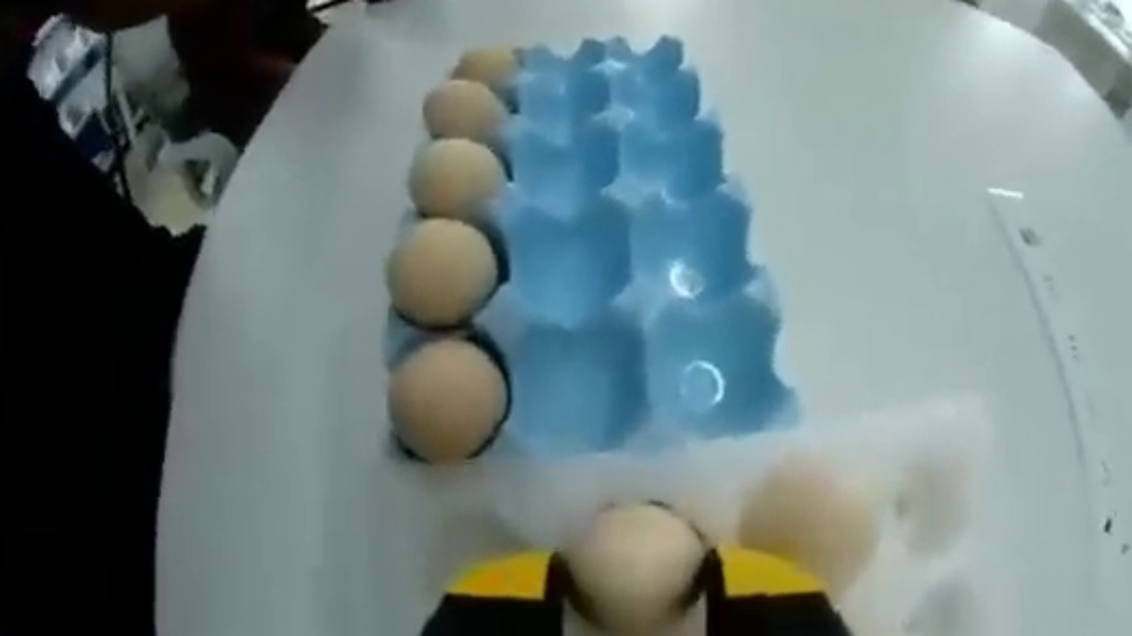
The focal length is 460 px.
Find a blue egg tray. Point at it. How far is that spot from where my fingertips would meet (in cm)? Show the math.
Where the fingertips would meet: pixel (673, 521), depth ≈ 12.8 cm
Blue egg tray: pixel (632, 322), depth ≈ 15.4 cm
Forward = object depth - fingertip depth = 15.4 - 12.8 = 2.6 cm
Right of the fingertips ≈ -1.2 cm
Down from the fingertips ≈ -6.0 cm
Total distance = √(forward² + right² + down²) = √(2.6² + (-1.2)² + (-6.0)²) = 6.6 cm
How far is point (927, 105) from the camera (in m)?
0.275
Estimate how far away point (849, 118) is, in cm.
25.6
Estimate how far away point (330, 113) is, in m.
0.266
